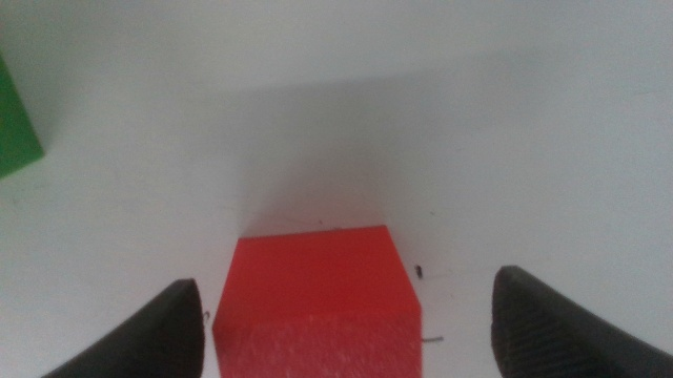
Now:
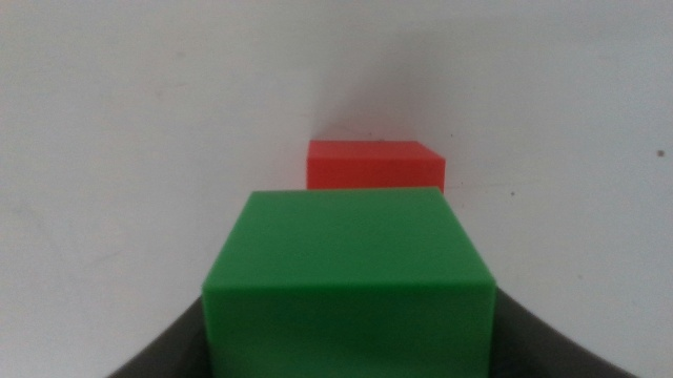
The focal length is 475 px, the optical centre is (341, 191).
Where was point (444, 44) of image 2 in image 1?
[412, 94]
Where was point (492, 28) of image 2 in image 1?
[479, 66]
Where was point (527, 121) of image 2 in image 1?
[533, 185]
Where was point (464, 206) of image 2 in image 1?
[455, 298]
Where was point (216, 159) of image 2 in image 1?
[111, 275]
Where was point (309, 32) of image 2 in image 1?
[217, 94]
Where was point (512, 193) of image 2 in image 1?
hidden
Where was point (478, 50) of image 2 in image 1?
[462, 98]
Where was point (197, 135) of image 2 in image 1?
[79, 248]
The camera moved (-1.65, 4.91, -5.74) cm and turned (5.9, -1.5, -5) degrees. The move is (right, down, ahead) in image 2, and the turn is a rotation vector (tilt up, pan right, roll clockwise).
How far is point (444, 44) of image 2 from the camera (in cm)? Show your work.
Same point in image 1: (412, 94)
Lens distortion: small
Corrected for the turn = (412, 94) rotated by (-5.9, 1.5, 5) degrees = (430, 151)
Shift in y = 151 - 44 = 107 px
Pixels from centre = 151 - 191 = -40 px
Depth = (focal length · move down - pixels from centre · move ahead) / shift = (475 · 4.91 - (-40) · (-5.74)) / 107 = (2332.25 - 229.6) / 107 = 2102.65 / 107 = 19.7 cm
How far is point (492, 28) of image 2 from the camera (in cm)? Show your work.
Same point in image 1: (479, 66)
Lens distortion: small
Corrected for the turn = (479, 66) rotated by (-5.9, 1.5, 5) degrees = (498, 129)
Shift in y = 129 - 28 = 101 px
Pixels from centre = 129 - 191 = -62 px
Depth = (focal length · move down - pixels from centre · move ahead) / shift = (475 · 4.91 - (-62) · (-5.74)) / 101 = (2332.25 - 355.88) / 101 = 1976.37 / 101 = 19.6 cm
